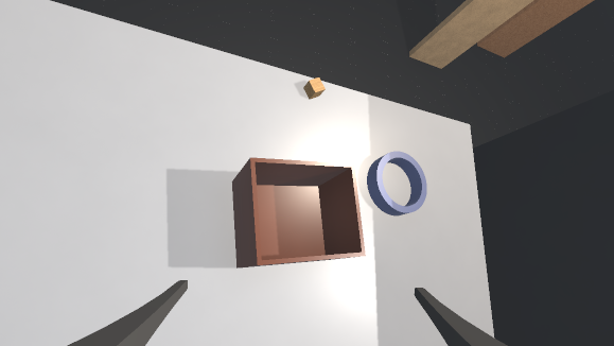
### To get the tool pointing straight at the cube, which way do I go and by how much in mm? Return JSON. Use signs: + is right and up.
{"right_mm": 15, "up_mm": 143}

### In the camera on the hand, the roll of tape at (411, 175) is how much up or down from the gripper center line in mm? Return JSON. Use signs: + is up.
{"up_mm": 18}

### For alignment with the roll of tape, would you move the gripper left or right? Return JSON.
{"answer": "right"}

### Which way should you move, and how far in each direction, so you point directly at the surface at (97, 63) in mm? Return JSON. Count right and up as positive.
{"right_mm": -230, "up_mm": 153}

